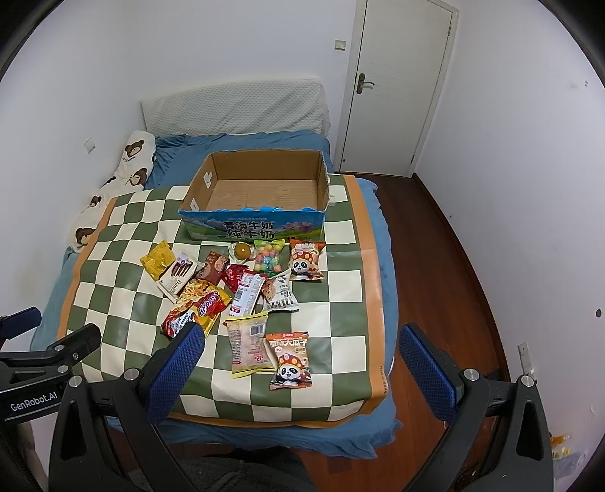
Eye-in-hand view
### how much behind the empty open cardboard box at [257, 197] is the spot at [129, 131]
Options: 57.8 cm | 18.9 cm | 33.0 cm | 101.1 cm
57.8 cm

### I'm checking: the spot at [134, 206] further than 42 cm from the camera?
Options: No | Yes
Yes

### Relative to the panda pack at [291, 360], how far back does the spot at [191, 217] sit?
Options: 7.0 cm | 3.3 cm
7.0 cm

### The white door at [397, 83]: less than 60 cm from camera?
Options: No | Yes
No

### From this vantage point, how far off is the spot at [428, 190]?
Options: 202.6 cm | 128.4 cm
202.6 cm

